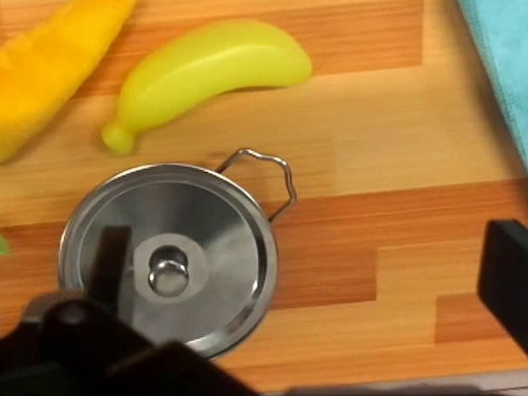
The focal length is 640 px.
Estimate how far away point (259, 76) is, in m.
0.278
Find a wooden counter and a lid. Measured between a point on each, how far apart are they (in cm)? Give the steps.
Wooden counter: pixel (404, 136), depth ~ 30.6 cm
Lid: pixel (206, 246), depth ~ 30.1 cm
Difference across the image ~ 10.7 cm
Depth difference = 30.6 - 30.1 = 0.5 cm
Distance = sqrt(difference across the image**2 + depth difference**2) = sqrt(10.7**2 + 0.5**2) = 10.7 cm
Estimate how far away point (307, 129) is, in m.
0.304
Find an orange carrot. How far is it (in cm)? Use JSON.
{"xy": [35, 74], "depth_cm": 26.5}
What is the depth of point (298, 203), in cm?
31.5
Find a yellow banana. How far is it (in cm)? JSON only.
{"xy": [210, 69], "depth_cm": 27.3}
